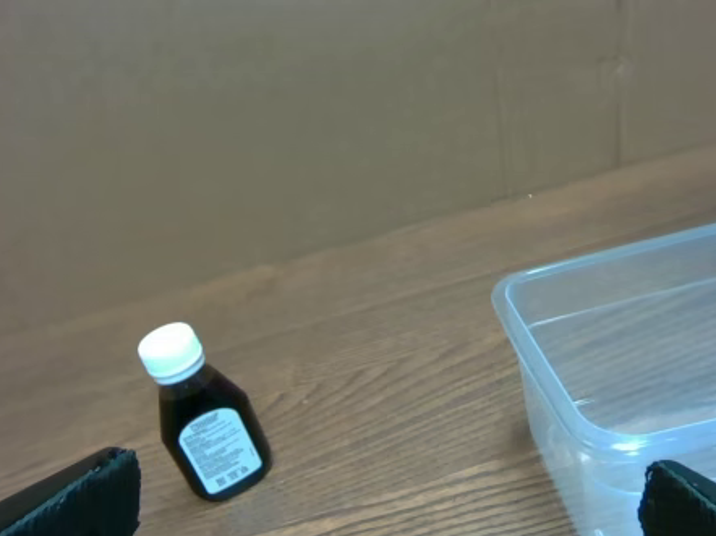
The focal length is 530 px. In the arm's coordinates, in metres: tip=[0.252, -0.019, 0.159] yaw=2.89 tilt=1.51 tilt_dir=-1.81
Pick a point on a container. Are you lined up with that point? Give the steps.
Container: at (687, 370)
Going straight down, the gripper lands: below the image
Offset right in the image ≈ 0.159 m
Offset up in the image ≈ 0.196 m
Image right, in the arm's axes = (cos(yaw), sin(yaw)) = (cos(2.89), sin(2.89)) = (-0.969, 0.249)
Image up, in the arm's axes = (-sin(yaw), cos(yaw)) = (-0.249, -0.969)
Move = offset right · image right + offset up · image up = 0.159 · (-0.969, 0.249) + 0.196 · (-0.249, -0.969) = (-0.203, -0.150) m
New position = tip + move = (0.252, -0.019) + (-0.203, -0.150) = (0.049, -0.169) m
Length of the move = √((-0.203)² + (-0.150)²) = 0.252 m
Lined up (within 0.02 m)? 0.252 ≥ 0.02, so no
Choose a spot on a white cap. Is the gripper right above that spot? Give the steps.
White cap: at (169, 347)
Going straight down, the gripper lands: below the image
Offset right in the image ≈ -0.130 m
Offset up in the image ≈ 0.160 m
Image right, in the arm's axes = (cos(yaw), sin(yaw)) = (cos(2.89), sin(2.89)) = (-0.969, 0.249)
Image up, in the arm's axes = (-sin(yaw), cos(yaw)) = (-0.249, -0.969)
Move = offset right · image right + offset up · image up = -0.130 · (-0.969, 0.249) + 0.160 · (-0.249, -0.969) = (0.086, -0.187) m
New position = tip + move = (0.252, -0.019) + (0.086, -0.187) = (0.338, -0.206) m
Length of the move = √(0.086² + (-0.187)²) = 0.206 m
Lined up (within 0.02 m)? 0.206 ≥ 0.02, so no
